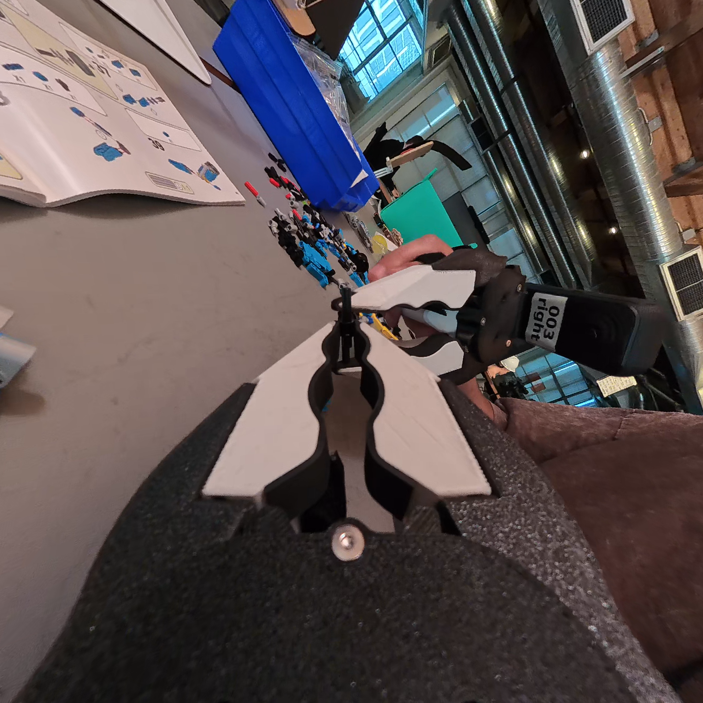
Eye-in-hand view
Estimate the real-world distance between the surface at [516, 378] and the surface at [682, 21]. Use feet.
12.5 ft

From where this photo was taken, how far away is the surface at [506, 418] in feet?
1.4 ft

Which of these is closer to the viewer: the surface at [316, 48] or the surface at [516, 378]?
The surface at [316, 48]

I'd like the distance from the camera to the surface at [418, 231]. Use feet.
4.5 ft

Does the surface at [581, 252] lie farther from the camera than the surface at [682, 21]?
Yes

